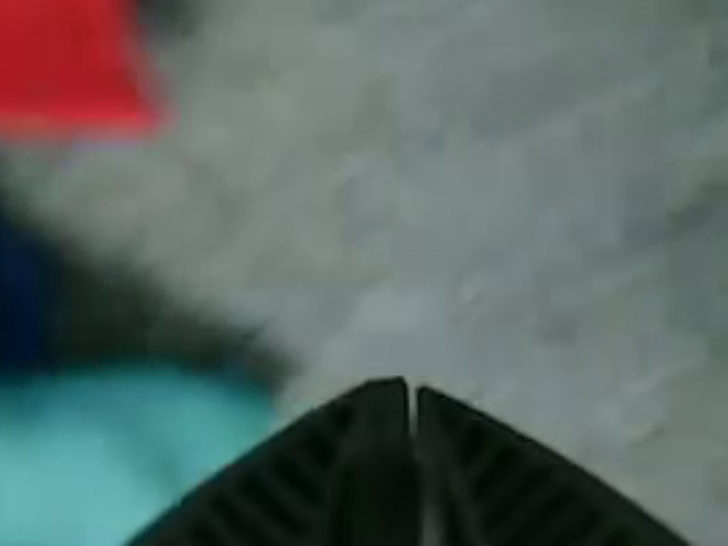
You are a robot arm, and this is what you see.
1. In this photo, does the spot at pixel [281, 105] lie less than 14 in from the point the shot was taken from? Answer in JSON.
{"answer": true}
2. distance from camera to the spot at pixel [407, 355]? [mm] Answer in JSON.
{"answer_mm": 244}
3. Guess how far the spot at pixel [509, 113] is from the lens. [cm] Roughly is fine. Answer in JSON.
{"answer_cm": 23}
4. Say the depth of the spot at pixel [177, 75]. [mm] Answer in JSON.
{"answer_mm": 234}
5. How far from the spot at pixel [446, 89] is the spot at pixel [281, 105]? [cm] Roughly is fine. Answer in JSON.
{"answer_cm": 3}
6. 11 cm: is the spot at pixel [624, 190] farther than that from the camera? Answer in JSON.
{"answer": true}
